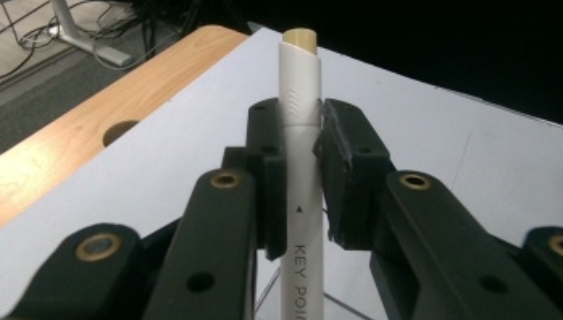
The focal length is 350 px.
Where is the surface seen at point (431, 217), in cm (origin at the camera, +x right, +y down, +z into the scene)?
(2.8, 1.1, 6.5)

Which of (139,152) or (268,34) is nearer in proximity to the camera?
(139,152)

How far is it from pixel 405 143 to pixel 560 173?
0.150 m

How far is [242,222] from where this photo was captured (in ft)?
0.211

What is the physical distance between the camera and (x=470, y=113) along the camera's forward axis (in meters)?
0.399

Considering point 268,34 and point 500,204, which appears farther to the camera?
point 268,34

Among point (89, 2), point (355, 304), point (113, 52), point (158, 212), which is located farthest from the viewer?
point (89, 2)

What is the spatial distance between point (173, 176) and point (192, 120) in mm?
77

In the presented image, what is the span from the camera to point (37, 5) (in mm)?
1819

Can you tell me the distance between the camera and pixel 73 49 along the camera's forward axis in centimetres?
156.4

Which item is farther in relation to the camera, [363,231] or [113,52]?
[113,52]

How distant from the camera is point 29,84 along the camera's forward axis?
137.5 centimetres

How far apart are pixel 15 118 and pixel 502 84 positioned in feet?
4.907

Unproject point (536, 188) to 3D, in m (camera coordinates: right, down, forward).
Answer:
(0.239, 0.026, 0.328)

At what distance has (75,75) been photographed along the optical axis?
1438 millimetres

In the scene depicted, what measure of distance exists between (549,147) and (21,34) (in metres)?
2.030

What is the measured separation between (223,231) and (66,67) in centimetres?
172.5

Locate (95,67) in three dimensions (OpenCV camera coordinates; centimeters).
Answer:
(-79.2, -39.6, 148.3)

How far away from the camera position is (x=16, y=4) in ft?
5.956

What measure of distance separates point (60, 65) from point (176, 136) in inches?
57.31

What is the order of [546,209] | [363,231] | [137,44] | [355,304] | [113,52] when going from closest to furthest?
[363,231] < [355,304] < [546,209] < [113,52] < [137,44]

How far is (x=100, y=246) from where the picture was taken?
62mm

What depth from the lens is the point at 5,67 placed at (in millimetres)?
1443
